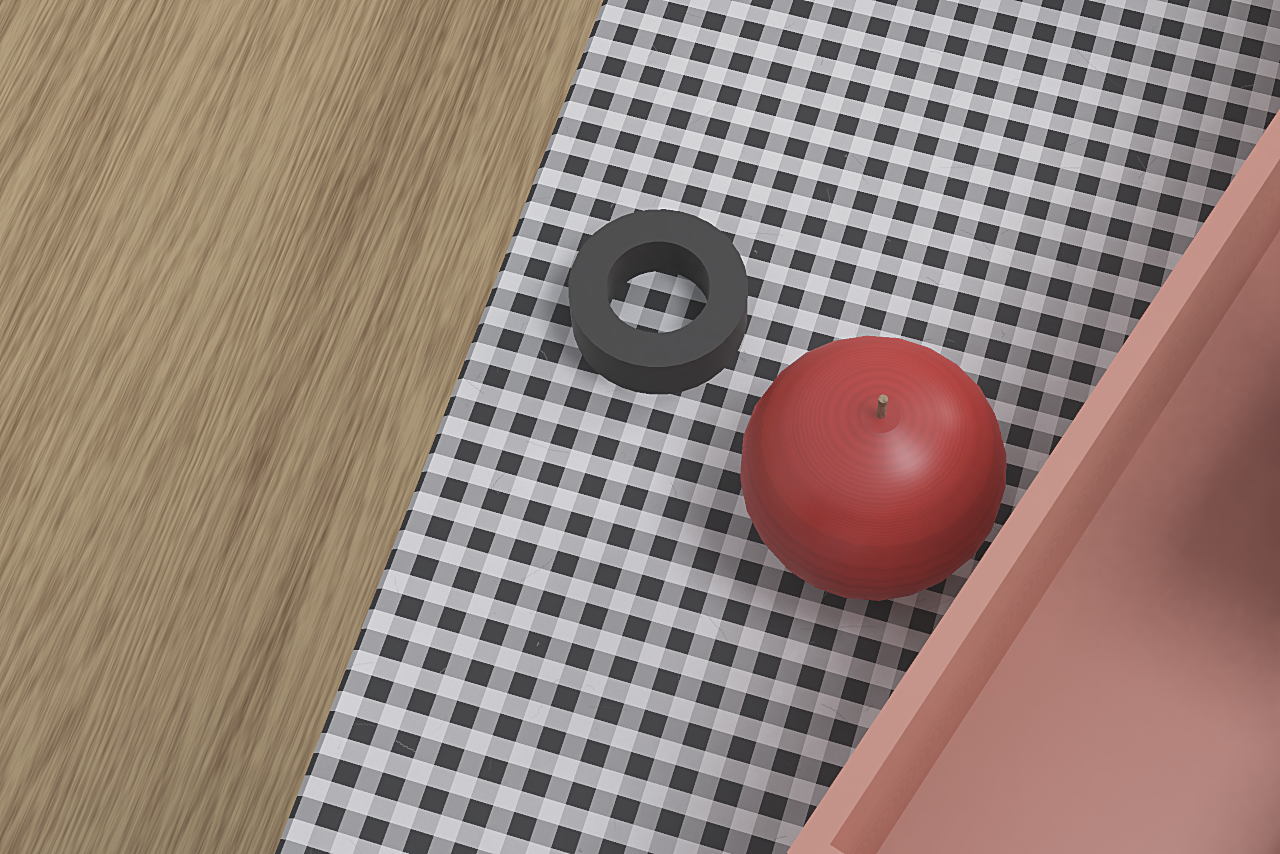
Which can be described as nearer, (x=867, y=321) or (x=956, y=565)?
(x=956, y=565)

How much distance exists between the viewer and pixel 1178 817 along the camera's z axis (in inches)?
25.85

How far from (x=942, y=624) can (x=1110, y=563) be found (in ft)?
0.48

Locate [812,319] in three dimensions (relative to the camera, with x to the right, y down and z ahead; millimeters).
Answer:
(54, -34, 731)

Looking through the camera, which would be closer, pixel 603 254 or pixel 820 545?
pixel 820 545

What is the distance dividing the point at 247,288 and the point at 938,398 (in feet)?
2.81

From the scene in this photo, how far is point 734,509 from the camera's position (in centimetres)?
70.4

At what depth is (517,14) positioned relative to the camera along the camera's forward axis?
1514 millimetres

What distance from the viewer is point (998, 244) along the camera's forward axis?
0.74m

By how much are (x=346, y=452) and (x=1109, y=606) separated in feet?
2.51

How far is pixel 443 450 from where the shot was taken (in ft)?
2.35

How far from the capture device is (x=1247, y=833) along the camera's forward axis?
654mm

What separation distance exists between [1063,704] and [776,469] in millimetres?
112

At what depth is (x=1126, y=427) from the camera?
0.64 m

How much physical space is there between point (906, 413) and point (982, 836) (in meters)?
0.12

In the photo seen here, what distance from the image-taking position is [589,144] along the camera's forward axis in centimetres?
76.0

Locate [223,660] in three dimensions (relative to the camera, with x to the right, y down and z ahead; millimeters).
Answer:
(-238, 133, 1329)

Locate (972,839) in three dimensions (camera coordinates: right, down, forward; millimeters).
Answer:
(94, 116, 655)

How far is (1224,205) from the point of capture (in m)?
0.61

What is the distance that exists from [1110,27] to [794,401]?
8.33 inches
